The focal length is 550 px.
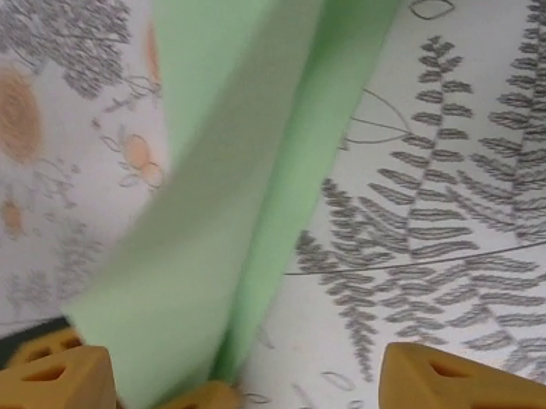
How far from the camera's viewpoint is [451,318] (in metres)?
0.14

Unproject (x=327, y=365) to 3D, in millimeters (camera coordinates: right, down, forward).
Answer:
(16, 47, 166)

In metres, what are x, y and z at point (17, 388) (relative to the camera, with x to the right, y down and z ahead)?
(-0.035, 0.025, 0.075)

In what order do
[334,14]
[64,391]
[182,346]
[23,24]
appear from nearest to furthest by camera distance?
[64,391], [334,14], [182,346], [23,24]

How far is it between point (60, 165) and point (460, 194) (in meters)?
0.16

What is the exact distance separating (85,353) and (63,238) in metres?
0.16

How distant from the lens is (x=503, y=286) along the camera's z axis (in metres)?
0.13

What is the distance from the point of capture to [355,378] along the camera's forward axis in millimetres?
162

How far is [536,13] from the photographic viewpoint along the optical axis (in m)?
0.11

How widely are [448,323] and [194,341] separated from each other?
0.221 feet

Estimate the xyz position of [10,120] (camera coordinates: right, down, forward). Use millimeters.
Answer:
(-113, -36, 229)

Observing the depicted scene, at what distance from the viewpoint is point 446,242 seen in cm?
13.2

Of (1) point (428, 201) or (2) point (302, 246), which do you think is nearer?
(1) point (428, 201)

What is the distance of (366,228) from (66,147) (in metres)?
0.13

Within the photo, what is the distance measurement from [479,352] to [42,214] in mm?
183

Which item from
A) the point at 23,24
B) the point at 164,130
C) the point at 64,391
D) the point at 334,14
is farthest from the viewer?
the point at 23,24

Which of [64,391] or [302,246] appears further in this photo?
[302,246]

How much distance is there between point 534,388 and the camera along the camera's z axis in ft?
0.25

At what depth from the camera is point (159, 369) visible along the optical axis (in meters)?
0.15

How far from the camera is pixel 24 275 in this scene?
0.864 ft

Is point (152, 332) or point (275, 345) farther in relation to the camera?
point (275, 345)

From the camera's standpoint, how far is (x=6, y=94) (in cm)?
22.4

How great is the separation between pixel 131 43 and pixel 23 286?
6.08 inches
